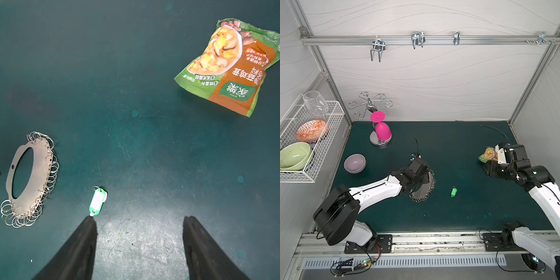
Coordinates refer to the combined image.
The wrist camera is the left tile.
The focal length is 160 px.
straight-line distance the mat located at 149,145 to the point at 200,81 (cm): 13.7
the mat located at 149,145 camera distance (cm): 30.2
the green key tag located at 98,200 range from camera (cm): 31.1
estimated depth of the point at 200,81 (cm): 27.1
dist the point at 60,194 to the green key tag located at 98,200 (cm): 9.2
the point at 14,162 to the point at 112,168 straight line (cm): 25.9
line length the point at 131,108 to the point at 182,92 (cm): 10.4
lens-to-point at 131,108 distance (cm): 32.1
